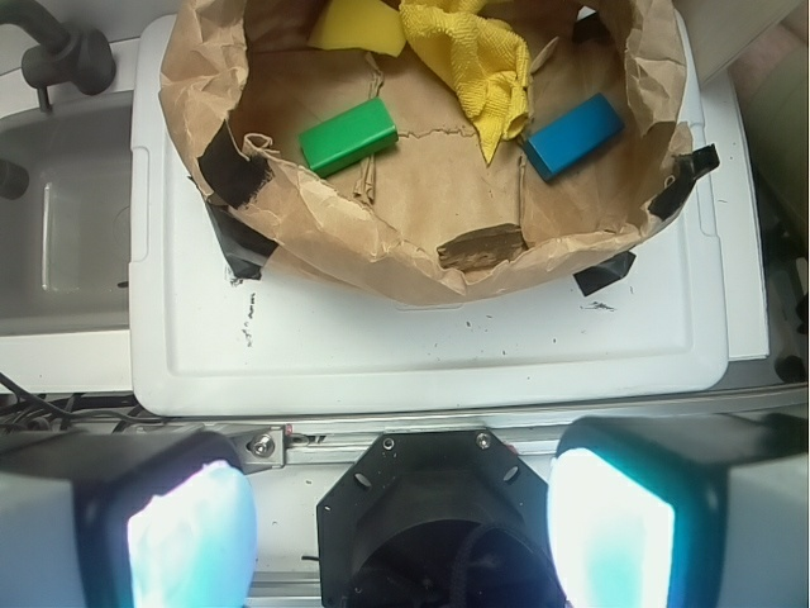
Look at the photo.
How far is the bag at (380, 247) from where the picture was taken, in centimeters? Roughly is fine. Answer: 16 centimeters.
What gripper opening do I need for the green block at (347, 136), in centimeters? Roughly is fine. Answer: 3 centimeters.
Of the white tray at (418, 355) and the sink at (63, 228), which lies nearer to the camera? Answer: The white tray.
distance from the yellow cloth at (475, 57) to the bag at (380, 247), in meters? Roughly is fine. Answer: 0.17 meters.
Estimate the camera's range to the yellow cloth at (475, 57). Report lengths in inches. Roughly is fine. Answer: 10 inches.
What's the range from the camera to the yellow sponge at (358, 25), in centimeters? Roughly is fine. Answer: 25 centimeters.
